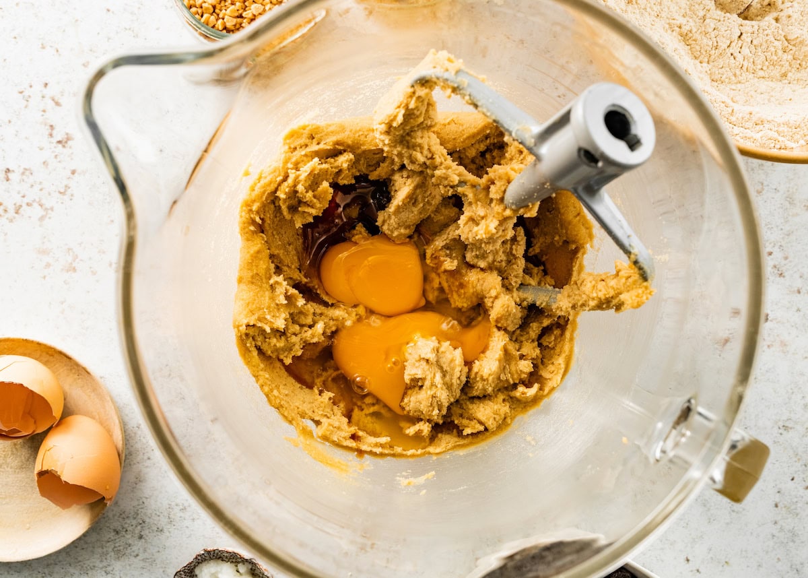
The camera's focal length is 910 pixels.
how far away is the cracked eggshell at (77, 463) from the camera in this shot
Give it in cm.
40.8 cm
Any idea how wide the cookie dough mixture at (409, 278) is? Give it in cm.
16.5 cm
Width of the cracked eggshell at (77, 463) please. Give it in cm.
4.1 cm
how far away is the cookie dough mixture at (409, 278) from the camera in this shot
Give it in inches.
14.9 in
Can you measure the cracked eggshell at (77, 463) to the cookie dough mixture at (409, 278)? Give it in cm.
17.2 cm
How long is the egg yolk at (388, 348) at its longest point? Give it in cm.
6.5 cm
